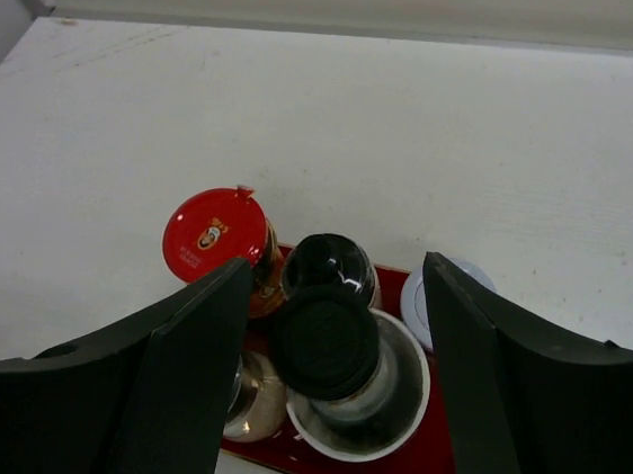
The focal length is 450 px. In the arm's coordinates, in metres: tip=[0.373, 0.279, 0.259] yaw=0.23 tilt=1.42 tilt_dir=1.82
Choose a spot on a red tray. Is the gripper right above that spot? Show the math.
Red tray: at (425, 454)
Going straight down, the gripper lands at: (382, 386)
Offset right in the picture ≈ 0.029 m
Offset up in the picture ≈ -0.048 m
Picture right, in the arm's axes = (cos(yaw), sin(yaw)) = (cos(0.23), sin(0.23)) = (0.974, 0.228)
Picture up, in the arm's axes = (-sin(yaw), cos(yaw)) = (-0.228, 0.974)
Move = offset right × picture right + offset up × picture up = 0.029 × (0.974, 0.228) + (-0.048) × (-0.228, 0.974) = (0.039, -0.040) m
Target = tip + move = (0.373, 0.279) + (0.039, -0.040) = (0.412, 0.239) m
Length of the move = √(0.039² + (-0.040)²) = 0.056 m
Lined up (within 0.02 m)? 0.056 ≥ 0.02, so no
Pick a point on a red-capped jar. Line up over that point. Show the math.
Red-capped jar: at (220, 225)
Going straight down, the gripper lands at: (382, 386)
Offset right in the picture ≈ -0.088 m
Offset up in the picture ≈ 0.072 m
Picture right, in the arm's axes = (cos(yaw), sin(yaw)) = (cos(0.23), sin(0.23)) = (0.974, 0.228)
Picture up, in the arm's axes = (-sin(yaw), cos(yaw)) = (-0.228, 0.974)
Move = offset right × picture right + offset up × picture up = -0.088 × (0.974, 0.228) + 0.072 × (-0.228, 0.974) = (-0.102, 0.050) m
Target = tip + move = (0.373, 0.279) + (-0.102, 0.050) = (0.271, 0.329) m
Length of the move = √((-0.102)² + 0.050²) = 0.114 m
Lined up already (within 0.02 m)? 0.114 ≥ 0.02, so no
